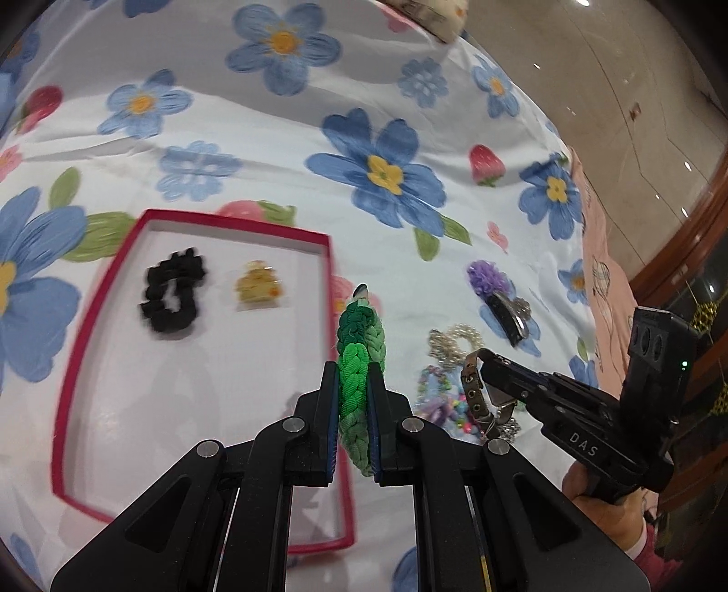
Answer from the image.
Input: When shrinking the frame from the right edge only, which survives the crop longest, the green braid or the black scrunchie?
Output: The black scrunchie.
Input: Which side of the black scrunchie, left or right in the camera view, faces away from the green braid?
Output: Left.
